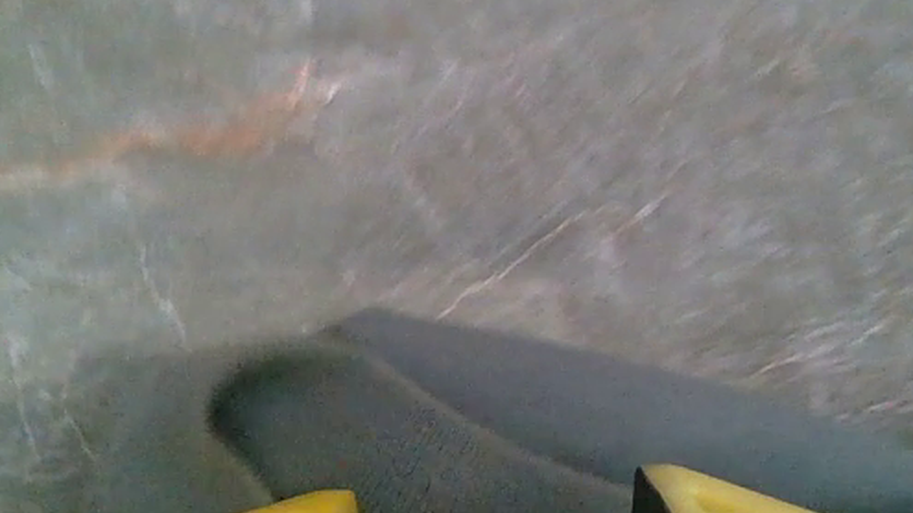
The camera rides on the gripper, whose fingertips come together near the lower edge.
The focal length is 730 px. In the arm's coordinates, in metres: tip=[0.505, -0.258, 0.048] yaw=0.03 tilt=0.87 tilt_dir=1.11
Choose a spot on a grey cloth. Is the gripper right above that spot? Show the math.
Grey cloth: pixel (487, 453)
Going straight down, the gripper lands at: (439, 499)
Error right in the image: about 0.008 m
Error up in the image: about 0.007 m
Image right, in the arm's axes = (cos(yaw), sin(yaw)) = (cos(0.03), sin(0.03)) = (1.000, 0.030)
Image up, in the arm's axes = (-sin(yaw), cos(yaw)) = (-0.030, 1.000)
Move = error right * image right + error up * image up = 0.008 * (1.000, 0.030) + 0.007 * (-0.030, 1.000) = (0.008, 0.007) m
Target = tip + move = (0.505, -0.258) + (0.008, 0.007) = (0.513, -0.251) m
Length of the move = sqrt(0.008^2 + 0.007^2) = 0.011 m
Lined up (within 0.02 m)? 0.011 < 0.02, so yes
